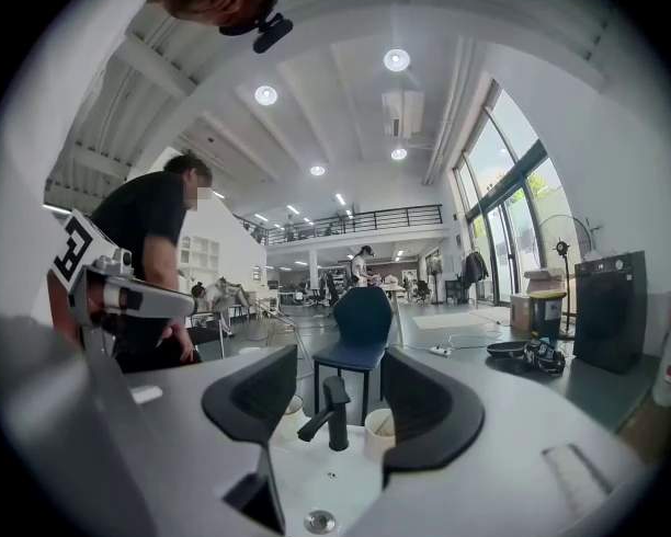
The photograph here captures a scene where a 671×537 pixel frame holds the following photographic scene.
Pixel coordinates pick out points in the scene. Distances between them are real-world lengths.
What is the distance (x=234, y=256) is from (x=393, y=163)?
6872mm

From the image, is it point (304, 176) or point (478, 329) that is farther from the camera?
point (304, 176)

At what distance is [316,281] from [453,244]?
17.437 ft

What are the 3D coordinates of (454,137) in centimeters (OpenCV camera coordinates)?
(333.9, -372.4, 326.3)

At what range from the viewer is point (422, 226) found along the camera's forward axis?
5.55 meters

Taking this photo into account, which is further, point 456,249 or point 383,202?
point 383,202

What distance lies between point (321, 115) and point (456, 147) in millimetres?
4255

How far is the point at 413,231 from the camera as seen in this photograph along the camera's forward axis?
5.64 meters

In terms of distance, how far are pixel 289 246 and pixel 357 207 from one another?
335.2 centimetres

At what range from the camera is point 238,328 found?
3168mm

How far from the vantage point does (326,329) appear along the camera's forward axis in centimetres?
311.9

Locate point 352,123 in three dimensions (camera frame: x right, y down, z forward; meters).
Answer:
(0.529, -4.832, 4.400)

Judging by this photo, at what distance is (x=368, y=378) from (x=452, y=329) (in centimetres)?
231.7

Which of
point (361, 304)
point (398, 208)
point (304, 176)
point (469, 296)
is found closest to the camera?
point (361, 304)

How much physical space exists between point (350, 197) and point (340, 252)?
2442 millimetres

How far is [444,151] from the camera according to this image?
4044 millimetres

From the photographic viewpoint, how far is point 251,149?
516.4 cm

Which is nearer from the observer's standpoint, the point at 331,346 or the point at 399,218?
the point at 331,346

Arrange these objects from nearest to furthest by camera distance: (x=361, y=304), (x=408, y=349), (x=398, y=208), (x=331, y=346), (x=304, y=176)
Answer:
1. (x=331, y=346)
2. (x=361, y=304)
3. (x=408, y=349)
4. (x=398, y=208)
5. (x=304, y=176)

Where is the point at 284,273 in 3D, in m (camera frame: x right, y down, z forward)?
(-2.514, 0.244, 7.952)

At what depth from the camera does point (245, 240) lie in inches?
174.04

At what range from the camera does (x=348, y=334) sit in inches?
46.61

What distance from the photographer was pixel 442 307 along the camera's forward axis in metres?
4.17
